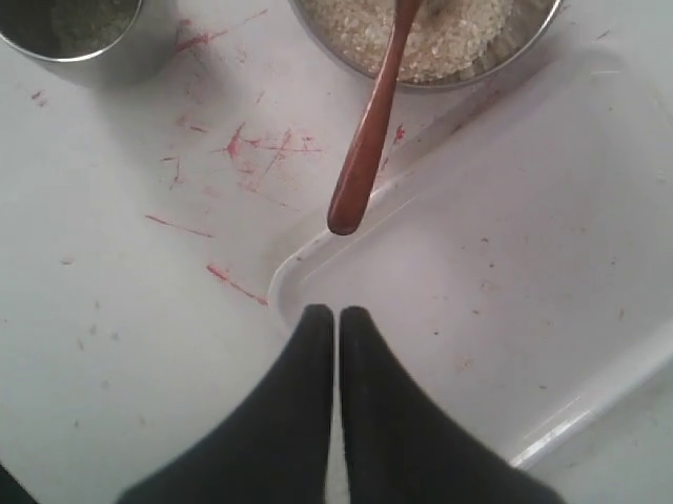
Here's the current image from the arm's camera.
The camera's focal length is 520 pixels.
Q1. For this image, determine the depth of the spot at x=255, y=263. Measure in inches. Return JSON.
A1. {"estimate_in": 12.0}

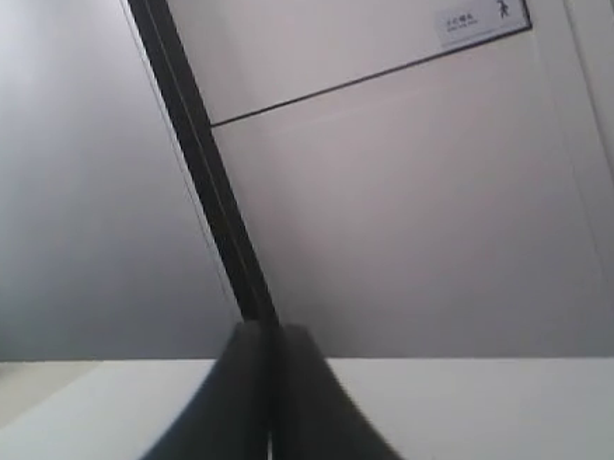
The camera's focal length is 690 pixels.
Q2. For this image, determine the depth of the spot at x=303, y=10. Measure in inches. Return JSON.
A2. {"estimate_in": 52.4}

